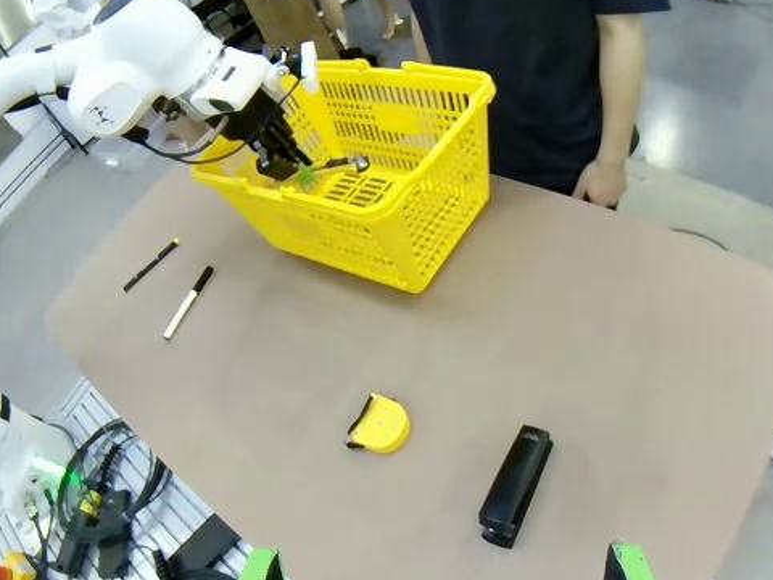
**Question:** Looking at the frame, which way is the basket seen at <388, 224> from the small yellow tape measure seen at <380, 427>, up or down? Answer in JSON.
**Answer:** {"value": "up"}

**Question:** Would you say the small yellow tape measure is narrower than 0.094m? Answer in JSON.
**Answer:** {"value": true}

